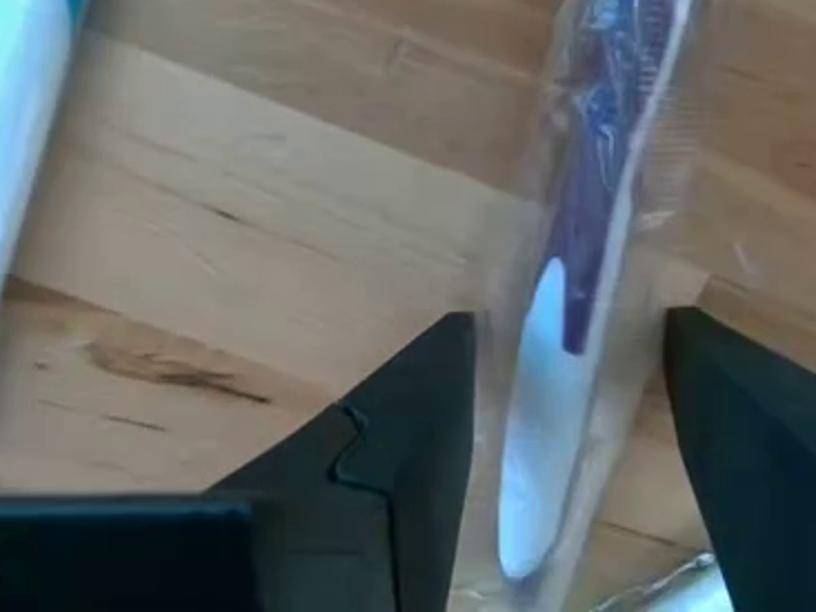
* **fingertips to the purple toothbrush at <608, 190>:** 28 millimeters
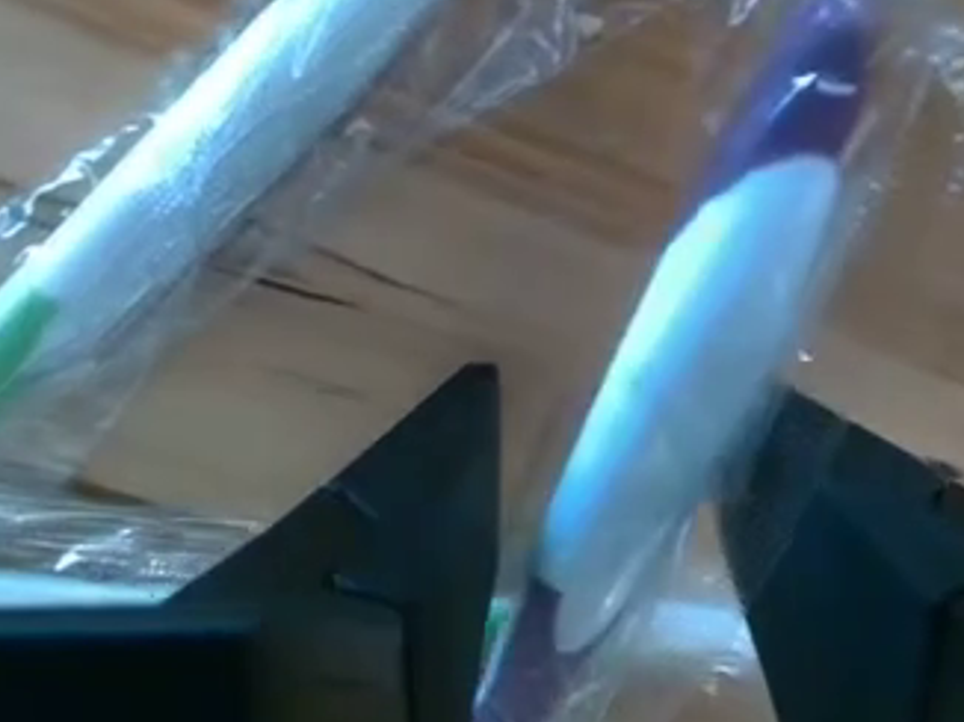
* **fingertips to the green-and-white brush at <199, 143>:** 53 millimeters
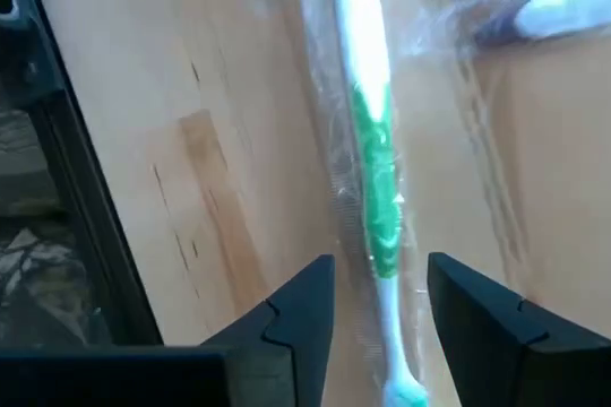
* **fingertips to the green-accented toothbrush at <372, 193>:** 22 millimeters
